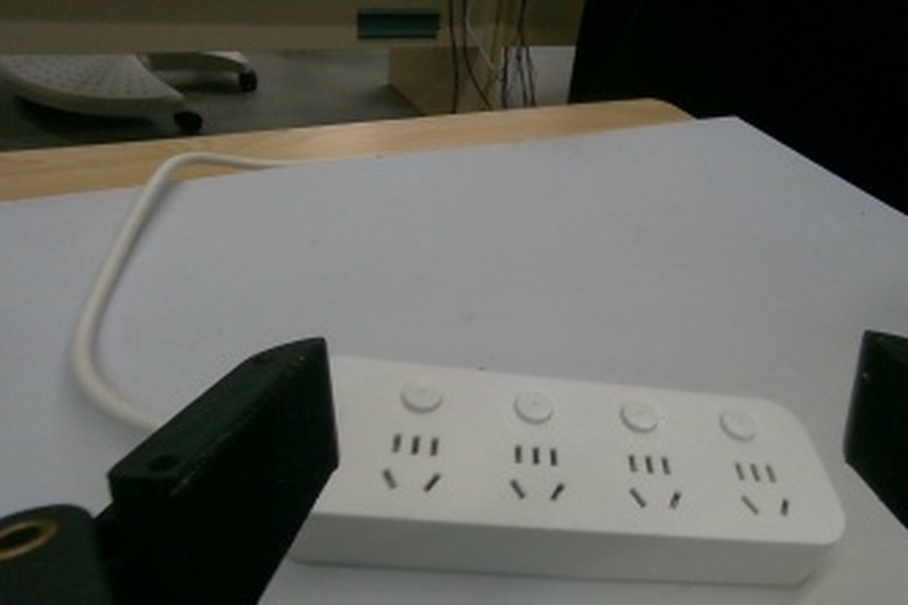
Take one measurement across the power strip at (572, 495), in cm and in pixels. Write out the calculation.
Physical span ≈ 7.2 cm
Edge pixels: (565, 576), (582, 383)
Apparent span = √((582 - 565)² + (576 - 383)²) = 194 px
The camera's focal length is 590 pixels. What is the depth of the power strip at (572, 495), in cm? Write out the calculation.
Distance from the camera = focal length × physical span / apparent span = 590 × 7.2 / 194 = 21.9 cm
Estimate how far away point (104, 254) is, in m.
0.289
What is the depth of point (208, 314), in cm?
27.2
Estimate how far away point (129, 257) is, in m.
0.291
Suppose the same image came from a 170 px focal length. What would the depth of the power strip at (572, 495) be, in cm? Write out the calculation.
Distance from the camera = focal length × physical span / apparent span = 170 × 7.2 / 194 = 6.3 cm
